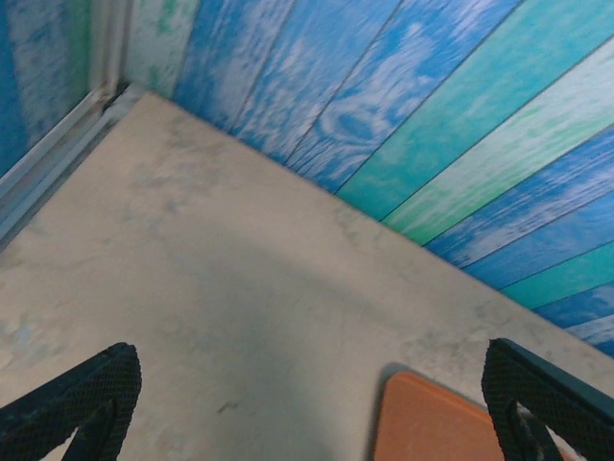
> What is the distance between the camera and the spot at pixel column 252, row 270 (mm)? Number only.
465
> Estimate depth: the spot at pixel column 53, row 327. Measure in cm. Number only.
34.2
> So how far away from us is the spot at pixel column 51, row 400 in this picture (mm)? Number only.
66
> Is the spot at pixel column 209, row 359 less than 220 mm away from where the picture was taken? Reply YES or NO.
NO
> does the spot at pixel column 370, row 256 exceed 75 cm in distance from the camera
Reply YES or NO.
NO
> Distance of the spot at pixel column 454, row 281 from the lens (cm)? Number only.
63.7
